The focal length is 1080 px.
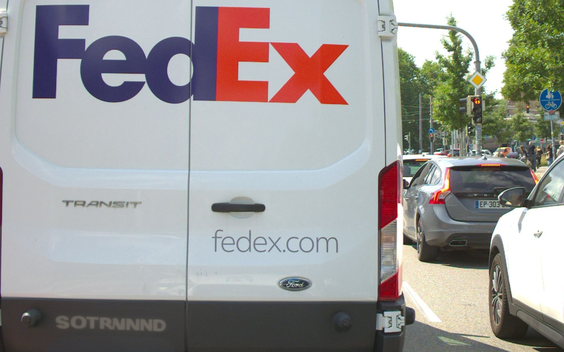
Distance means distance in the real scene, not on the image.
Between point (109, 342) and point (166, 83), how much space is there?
45.8 inches

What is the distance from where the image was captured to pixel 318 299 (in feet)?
15.5

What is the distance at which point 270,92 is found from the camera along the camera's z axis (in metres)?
4.78

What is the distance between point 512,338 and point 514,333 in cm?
6

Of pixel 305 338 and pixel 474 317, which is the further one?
pixel 474 317

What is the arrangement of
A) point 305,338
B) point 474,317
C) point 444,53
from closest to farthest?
point 305,338 → point 474,317 → point 444,53

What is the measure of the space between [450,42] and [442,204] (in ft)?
94.0

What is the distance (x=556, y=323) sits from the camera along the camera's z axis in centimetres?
701

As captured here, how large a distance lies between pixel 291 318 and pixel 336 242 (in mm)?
386

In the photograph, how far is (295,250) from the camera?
4751 millimetres

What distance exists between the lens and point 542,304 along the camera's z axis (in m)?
7.54

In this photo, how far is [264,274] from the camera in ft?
15.6

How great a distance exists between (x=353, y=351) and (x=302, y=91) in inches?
46.1

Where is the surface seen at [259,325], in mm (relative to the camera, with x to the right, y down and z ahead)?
(-98, 647, 4681)

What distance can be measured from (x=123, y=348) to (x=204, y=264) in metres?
0.53

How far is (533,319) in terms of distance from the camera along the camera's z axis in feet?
26.3

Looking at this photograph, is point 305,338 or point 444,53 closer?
point 305,338

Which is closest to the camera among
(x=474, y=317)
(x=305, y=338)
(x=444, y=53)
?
(x=305, y=338)

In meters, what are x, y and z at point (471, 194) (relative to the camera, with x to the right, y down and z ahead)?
(2.50, 0.24, 14.21)

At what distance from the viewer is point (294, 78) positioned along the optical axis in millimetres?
4828

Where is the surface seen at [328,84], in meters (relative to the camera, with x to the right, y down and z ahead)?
(0.21, -0.40, 4.80)

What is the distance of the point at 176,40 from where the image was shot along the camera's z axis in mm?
4794

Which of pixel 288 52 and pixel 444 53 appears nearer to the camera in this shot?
pixel 288 52
